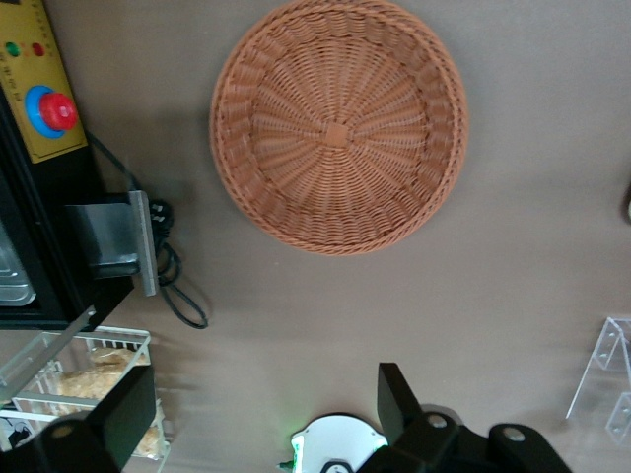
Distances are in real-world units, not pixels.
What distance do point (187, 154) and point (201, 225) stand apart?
0.105m

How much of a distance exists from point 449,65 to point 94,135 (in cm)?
45.7

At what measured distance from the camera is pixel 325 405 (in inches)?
27.78

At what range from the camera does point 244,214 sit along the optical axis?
547 millimetres

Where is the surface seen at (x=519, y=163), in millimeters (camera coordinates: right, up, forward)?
(254, 99, 481)

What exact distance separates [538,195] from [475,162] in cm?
9.8

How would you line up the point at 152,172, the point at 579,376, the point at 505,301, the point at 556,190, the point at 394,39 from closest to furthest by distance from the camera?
the point at 394,39
the point at 556,190
the point at 152,172
the point at 505,301
the point at 579,376

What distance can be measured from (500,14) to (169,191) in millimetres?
465

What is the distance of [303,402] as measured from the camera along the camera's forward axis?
2.320 ft

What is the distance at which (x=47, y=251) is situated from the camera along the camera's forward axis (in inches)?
17.87

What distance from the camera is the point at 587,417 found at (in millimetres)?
660

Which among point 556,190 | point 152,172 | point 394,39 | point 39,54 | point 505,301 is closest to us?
point 394,39

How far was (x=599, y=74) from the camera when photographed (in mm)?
430

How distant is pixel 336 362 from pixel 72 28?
0.602 m

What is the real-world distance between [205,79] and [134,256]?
0.256 metres

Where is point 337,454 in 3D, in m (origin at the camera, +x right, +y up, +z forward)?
(0.037, -0.409, 0.728)

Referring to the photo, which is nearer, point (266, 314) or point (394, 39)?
point (394, 39)

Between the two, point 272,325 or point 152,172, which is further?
point 272,325

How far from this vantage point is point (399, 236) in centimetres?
48.2

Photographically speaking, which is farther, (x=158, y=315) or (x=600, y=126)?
(x=158, y=315)

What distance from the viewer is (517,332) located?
0.596 meters

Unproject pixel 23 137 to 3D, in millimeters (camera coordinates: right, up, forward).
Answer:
(-316, 112, 408)

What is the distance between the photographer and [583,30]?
1.358ft
